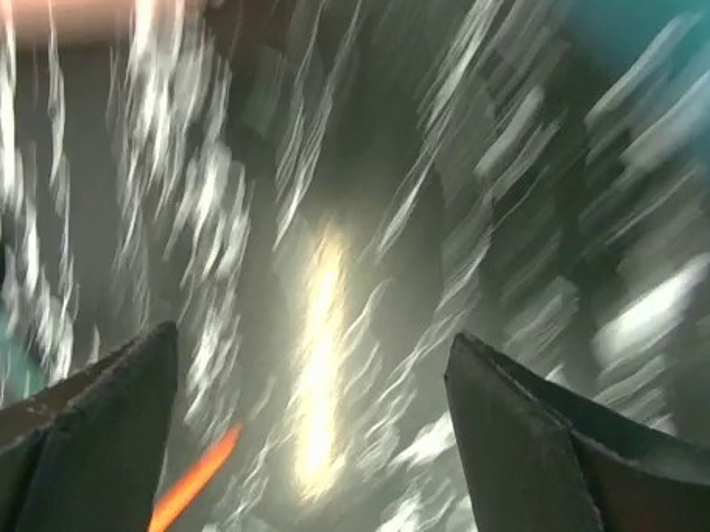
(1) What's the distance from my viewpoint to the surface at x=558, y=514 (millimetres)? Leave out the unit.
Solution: 84
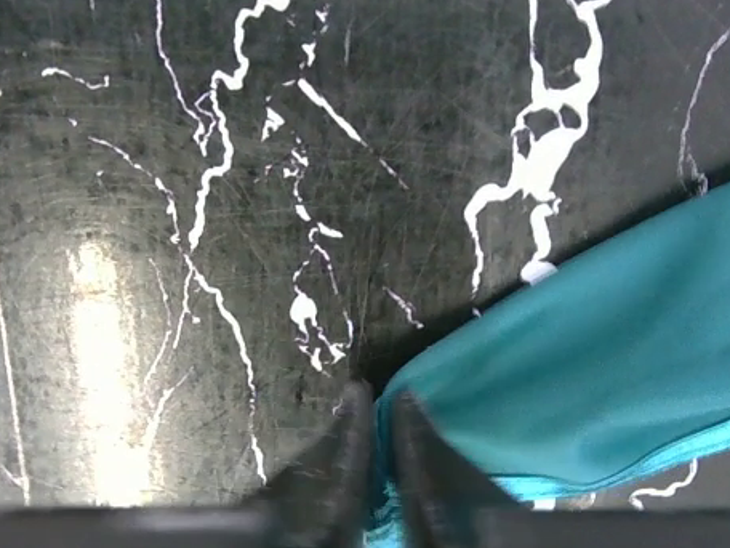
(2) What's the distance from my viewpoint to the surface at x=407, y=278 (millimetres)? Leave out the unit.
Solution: 145
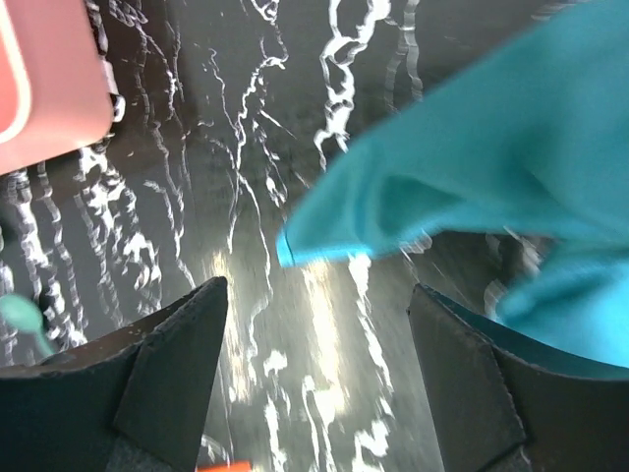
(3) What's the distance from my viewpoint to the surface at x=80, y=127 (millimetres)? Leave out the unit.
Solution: 275
